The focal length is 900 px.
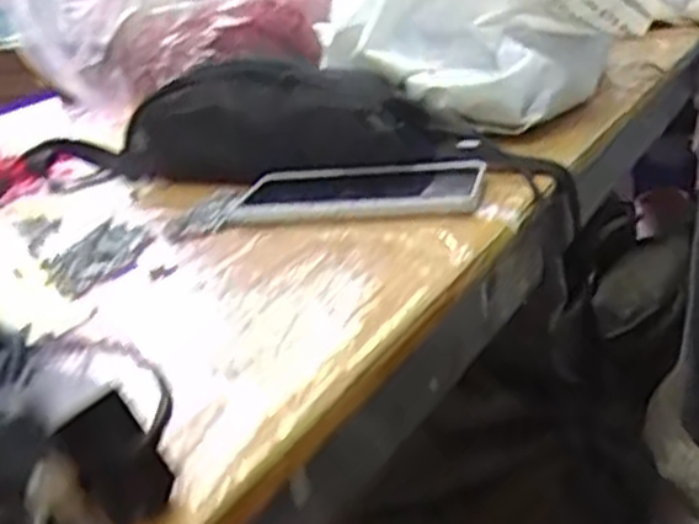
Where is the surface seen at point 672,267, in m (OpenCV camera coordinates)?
(0.363, 0.006, 1.016)

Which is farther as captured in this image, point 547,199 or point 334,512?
point 547,199

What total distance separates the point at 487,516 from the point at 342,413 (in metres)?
0.585

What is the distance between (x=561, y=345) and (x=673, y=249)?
0.573 ft

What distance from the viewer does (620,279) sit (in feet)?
3.272

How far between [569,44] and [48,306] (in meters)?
0.540

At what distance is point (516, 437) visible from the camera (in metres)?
0.961

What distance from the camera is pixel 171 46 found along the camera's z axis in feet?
3.017

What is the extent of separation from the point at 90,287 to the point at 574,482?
620mm

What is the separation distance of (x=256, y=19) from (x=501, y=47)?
0.286 m

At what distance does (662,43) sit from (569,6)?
276 millimetres

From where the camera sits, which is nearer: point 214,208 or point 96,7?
point 214,208

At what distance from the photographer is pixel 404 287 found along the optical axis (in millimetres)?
512

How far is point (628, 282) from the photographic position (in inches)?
39.43

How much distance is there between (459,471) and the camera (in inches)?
36.48

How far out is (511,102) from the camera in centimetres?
69.5

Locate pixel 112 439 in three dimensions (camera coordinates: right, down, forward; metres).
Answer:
(-0.082, 0.061, 0.310)

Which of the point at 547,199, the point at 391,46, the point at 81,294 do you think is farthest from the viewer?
the point at 391,46

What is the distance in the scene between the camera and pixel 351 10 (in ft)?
2.649

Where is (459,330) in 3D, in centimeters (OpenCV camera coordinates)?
(6.1, 3.8, 50.0)

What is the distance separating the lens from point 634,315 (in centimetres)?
99.8

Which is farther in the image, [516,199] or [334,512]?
[516,199]

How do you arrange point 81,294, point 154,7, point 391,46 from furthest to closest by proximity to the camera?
point 154,7 > point 391,46 > point 81,294
